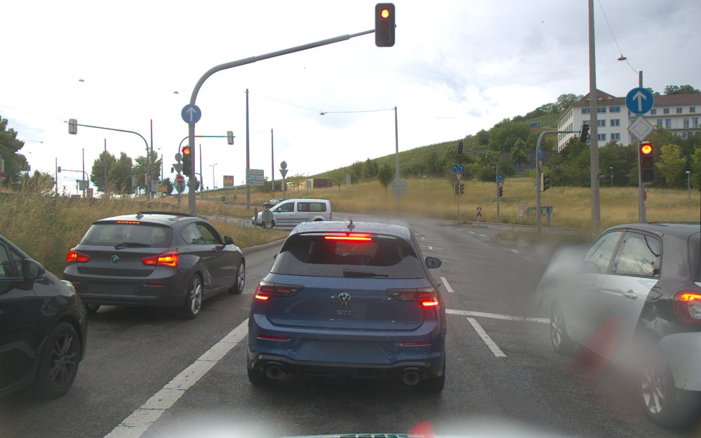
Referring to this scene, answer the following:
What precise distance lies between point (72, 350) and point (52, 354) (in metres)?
0.31

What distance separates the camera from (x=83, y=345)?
5.10 metres

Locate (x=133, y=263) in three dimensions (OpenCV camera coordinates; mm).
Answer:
(-2964, 613, 7850)

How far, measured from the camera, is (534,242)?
84.3 feet

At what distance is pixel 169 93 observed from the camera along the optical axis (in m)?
17.6

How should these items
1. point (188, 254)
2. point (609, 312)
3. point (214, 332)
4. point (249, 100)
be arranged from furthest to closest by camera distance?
point (249, 100), point (188, 254), point (214, 332), point (609, 312)

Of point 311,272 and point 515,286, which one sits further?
point 515,286

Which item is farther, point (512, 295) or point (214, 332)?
point (512, 295)

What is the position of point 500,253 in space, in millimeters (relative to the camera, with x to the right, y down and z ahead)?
(5676, 1410, 23137)

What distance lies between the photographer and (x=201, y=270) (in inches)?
343

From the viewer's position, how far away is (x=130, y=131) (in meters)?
41.4

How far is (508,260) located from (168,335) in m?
14.9

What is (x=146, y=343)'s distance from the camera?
714 centimetres

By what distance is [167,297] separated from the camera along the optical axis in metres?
7.79

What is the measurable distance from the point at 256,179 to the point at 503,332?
52.3 meters

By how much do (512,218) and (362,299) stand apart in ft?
164

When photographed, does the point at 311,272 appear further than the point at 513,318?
No

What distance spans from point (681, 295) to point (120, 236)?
6.55 meters

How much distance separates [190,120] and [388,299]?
47.6ft

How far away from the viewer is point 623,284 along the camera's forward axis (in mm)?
5395

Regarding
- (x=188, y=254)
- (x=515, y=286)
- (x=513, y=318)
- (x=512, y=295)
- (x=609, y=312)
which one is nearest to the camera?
(x=609, y=312)

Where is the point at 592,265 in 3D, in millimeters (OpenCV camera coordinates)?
(2599, 523, 6487)

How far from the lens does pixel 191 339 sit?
7.06 meters
